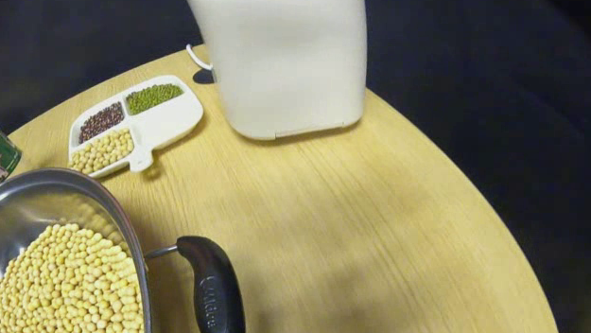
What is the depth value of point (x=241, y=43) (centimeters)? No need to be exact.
Somewhere near 20 cm.

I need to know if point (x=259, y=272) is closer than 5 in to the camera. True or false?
False.

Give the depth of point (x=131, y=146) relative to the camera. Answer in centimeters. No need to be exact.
Roughly 25 cm from the viewpoint.

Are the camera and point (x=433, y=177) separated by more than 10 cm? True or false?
True.

